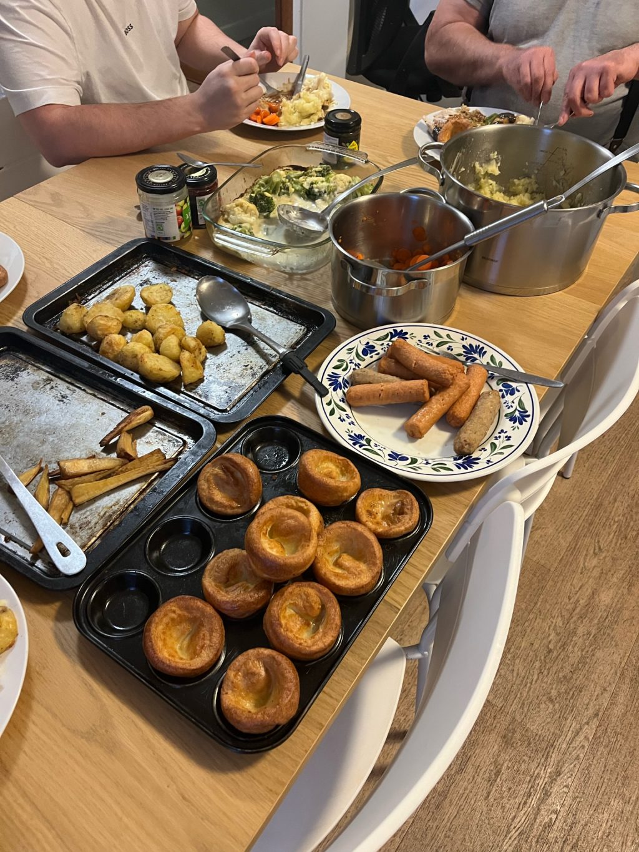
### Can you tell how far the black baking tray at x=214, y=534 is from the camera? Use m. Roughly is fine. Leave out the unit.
0.87

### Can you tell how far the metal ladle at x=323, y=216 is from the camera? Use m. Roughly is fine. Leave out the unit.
1.21

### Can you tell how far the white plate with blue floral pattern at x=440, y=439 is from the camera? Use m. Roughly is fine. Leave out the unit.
0.97

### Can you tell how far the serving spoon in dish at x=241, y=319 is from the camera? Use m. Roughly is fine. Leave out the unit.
1.08

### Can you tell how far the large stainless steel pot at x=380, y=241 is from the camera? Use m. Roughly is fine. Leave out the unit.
1.17

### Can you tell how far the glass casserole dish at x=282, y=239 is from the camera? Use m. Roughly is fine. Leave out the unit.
1.20

